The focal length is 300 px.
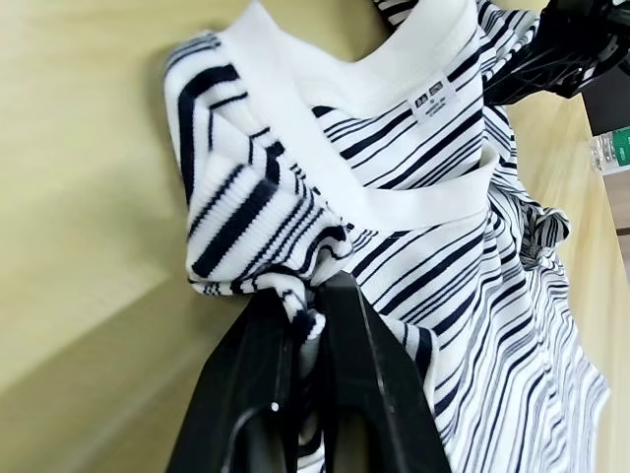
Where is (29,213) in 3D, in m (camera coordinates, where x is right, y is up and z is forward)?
(-0.064, 0.009, 0.066)

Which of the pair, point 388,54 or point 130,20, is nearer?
point 130,20

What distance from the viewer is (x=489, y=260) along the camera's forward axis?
18.4 cm

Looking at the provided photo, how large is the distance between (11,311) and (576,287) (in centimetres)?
45.6

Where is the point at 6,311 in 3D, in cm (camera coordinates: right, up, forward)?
(-6.4, -1.2, 6.1)

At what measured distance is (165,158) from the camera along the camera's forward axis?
0.079m

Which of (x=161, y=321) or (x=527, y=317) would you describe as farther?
(x=527, y=317)

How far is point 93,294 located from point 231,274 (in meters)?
0.032

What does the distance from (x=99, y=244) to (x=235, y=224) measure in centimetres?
3.3

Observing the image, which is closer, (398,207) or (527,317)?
(398,207)

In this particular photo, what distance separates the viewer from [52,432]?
63mm

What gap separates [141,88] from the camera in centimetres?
8.1

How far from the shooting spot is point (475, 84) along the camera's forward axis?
14.3 cm

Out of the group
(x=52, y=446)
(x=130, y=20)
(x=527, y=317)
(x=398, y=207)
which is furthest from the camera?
(x=527, y=317)

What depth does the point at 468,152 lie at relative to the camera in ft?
0.481

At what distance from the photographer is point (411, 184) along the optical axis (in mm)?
137

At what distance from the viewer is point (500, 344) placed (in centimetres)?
18.0

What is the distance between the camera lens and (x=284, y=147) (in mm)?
99

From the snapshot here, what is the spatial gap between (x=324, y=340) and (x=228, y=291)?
0.093 ft

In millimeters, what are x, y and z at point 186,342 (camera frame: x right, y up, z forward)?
(-33, -23, 78)

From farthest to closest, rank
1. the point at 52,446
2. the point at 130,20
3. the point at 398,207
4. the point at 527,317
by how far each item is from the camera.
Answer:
1. the point at 527,317
2. the point at 398,207
3. the point at 130,20
4. the point at 52,446

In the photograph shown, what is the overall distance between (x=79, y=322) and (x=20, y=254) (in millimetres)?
19
